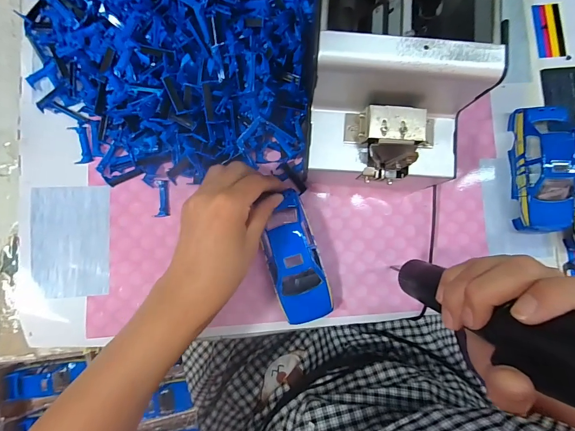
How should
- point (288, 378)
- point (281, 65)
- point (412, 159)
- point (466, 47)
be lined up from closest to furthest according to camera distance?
point (466, 47) < point (412, 159) < point (281, 65) < point (288, 378)

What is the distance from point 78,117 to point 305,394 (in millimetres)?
401

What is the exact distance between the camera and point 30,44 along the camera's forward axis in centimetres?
34.1

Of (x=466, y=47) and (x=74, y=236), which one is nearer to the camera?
(x=466, y=47)

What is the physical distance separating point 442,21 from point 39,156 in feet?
1.30

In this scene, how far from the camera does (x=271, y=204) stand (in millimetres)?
304

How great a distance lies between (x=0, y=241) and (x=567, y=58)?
0.62 metres

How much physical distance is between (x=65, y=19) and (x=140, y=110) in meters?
0.11

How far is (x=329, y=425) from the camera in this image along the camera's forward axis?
0.33 meters

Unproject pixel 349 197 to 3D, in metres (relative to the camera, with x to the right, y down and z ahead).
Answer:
(0.066, -0.019, 0.348)

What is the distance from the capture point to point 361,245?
34.4 centimetres

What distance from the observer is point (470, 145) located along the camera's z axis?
1.131 feet

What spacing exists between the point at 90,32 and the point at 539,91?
0.46 m

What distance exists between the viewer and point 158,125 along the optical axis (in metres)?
0.32

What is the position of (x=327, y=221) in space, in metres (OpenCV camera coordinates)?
(0.043, 0.007, 0.349)

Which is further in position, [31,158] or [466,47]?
[31,158]

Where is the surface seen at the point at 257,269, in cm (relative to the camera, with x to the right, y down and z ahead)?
(-3.0, 5.5, 34.6)

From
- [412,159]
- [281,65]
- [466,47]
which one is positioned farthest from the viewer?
[281,65]

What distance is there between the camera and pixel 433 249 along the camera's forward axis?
1.109ft

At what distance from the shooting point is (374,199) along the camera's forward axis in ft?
1.12

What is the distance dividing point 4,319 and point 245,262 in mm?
271

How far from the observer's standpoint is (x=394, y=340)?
1.542 ft

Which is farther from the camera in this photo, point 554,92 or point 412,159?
point 554,92
